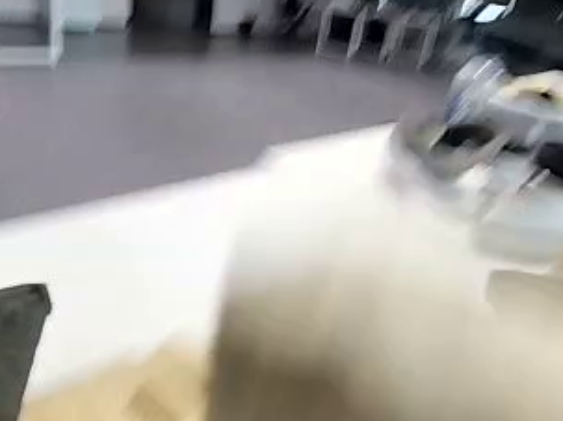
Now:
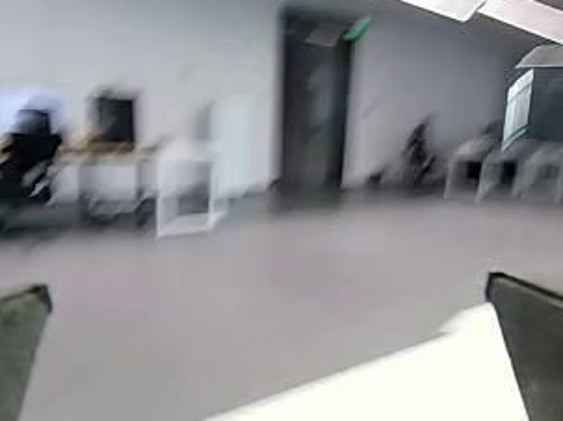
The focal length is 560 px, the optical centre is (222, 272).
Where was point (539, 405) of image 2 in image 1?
on the gripper
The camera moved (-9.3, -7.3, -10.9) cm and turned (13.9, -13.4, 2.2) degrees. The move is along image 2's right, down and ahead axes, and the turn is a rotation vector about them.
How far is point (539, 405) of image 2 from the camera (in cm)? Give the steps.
In image 1: it moves with the camera, so can't triangulate
Depth by eye ≈ 8.5 cm
